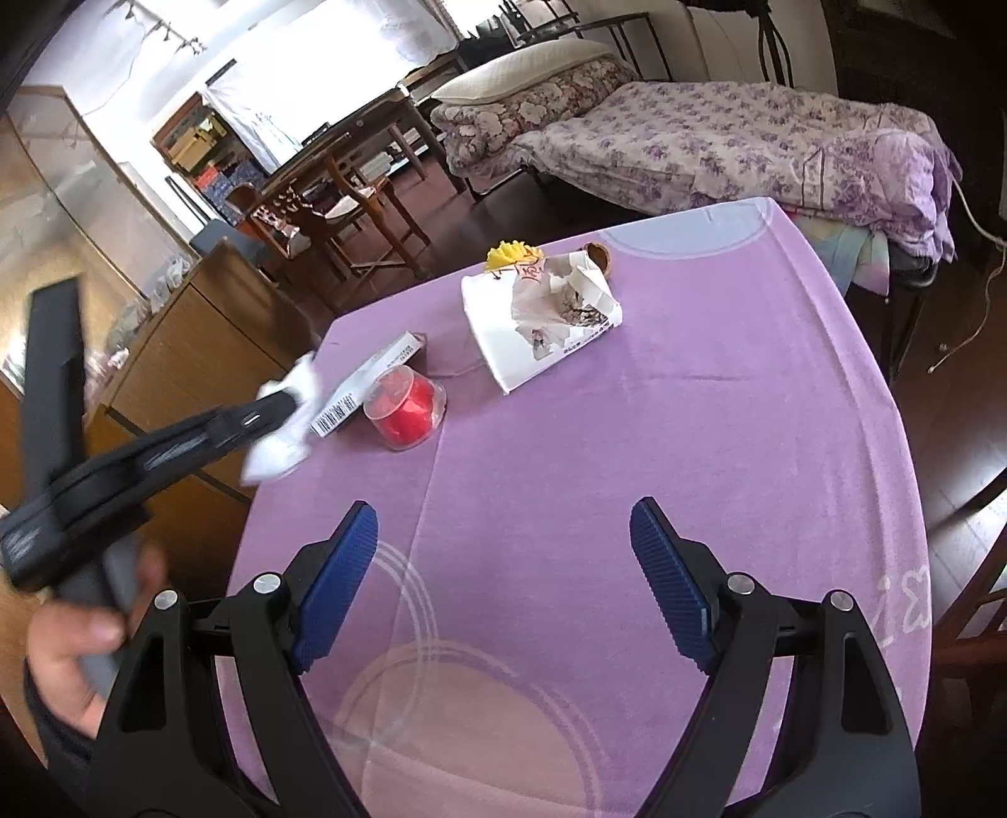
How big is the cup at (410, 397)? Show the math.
Real span ≈ 5.1 cm
Endpoints: (379, 435), (427, 378)
Span in the image = √((427 - 379)² + (435 - 378)²) = 75 px
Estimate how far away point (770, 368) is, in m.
0.165
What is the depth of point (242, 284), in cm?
111.9
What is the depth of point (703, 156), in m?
0.555
